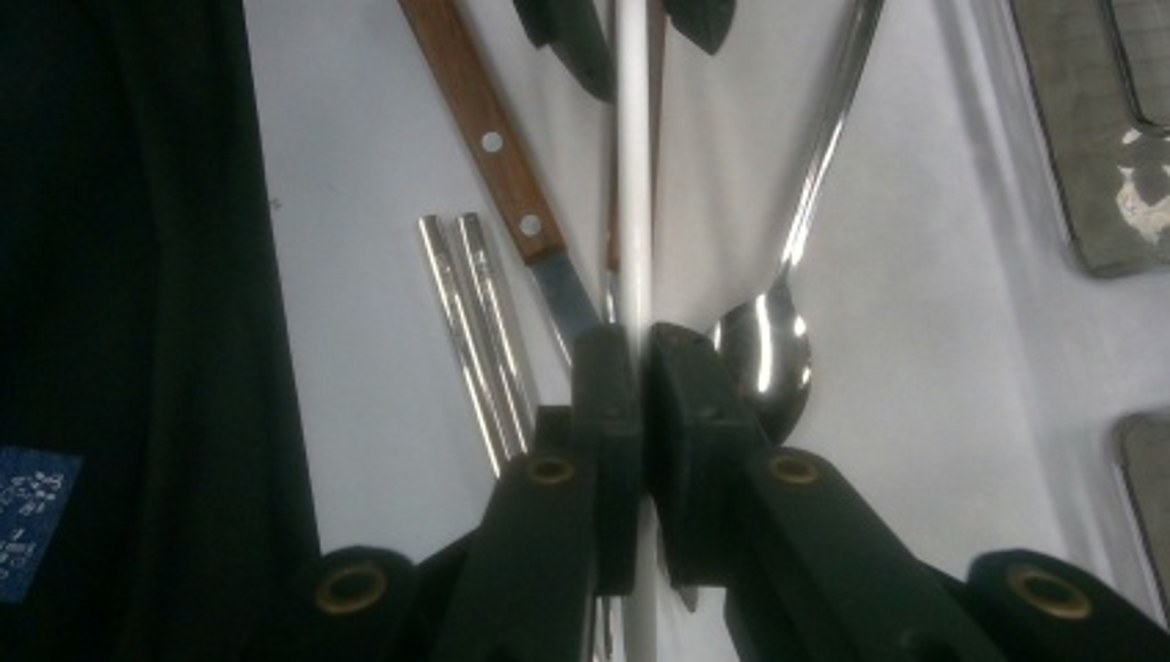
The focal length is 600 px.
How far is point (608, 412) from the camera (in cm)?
7.7
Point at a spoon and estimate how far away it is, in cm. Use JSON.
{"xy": [762, 332], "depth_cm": 17.4}
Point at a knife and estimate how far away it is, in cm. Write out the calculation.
Pixel: (489, 144)
Edges: (483, 181), (528, 160)
Apparent size = √((528 − 483)² + (181 − 160)²) = 50 px
Actual size ≈ 1.5 cm
Distance from the camera = focal length × actual size ÷ apparent size = 600 × 1.5 ÷ 50 = 18.0 cm
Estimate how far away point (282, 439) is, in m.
0.231
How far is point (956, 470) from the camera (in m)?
0.182
